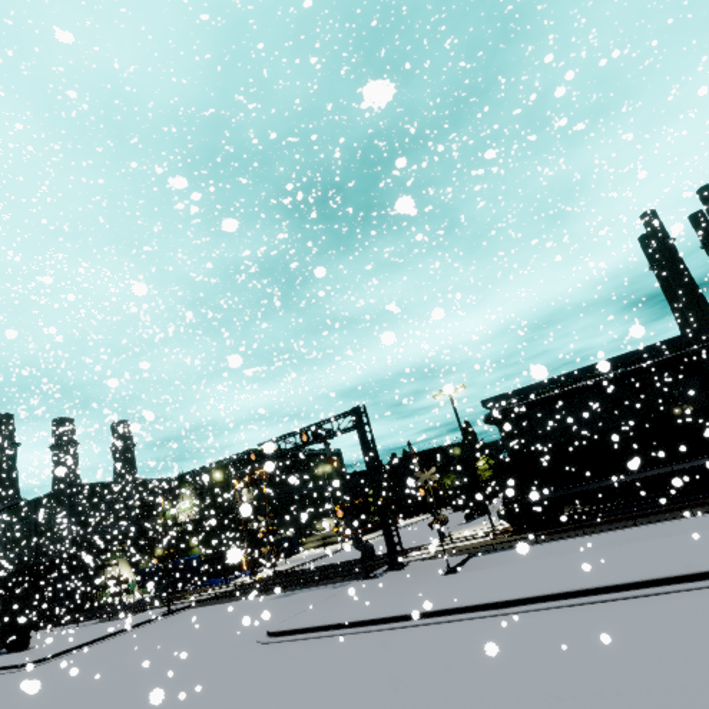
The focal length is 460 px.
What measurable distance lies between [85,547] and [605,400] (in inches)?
2324

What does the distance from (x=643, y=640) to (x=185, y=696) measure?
34.3 feet

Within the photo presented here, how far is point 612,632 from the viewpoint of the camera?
9321 millimetres

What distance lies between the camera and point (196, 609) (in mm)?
29465

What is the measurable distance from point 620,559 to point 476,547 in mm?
10305

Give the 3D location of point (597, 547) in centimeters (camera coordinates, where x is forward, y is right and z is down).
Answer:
(1810, 951, 767)

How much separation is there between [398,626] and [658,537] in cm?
1083

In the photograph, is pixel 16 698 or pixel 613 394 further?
pixel 613 394

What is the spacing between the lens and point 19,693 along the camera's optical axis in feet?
55.1

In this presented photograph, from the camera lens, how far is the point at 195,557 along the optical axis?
141 feet

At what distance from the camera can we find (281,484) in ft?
216

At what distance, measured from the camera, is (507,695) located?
763 cm

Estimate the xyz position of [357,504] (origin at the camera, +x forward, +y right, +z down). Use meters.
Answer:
(23.58, 0.10, 7.93)

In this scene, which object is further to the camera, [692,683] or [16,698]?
[16,698]

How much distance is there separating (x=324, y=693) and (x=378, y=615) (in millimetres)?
5027

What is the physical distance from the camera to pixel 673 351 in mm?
39610

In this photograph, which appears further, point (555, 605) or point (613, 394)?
point (613, 394)

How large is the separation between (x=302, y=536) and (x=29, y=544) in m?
36.0

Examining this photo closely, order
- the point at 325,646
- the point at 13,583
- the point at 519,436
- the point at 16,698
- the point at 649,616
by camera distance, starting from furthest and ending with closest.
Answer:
1. the point at 13,583
2. the point at 519,436
3. the point at 16,698
4. the point at 325,646
5. the point at 649,616

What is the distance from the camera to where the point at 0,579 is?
59375 mm

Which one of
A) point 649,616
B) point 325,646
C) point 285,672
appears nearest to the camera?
point 649,616

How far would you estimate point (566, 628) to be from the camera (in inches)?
400

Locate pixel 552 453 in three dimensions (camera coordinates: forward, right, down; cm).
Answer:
(2664, 1130, 581)
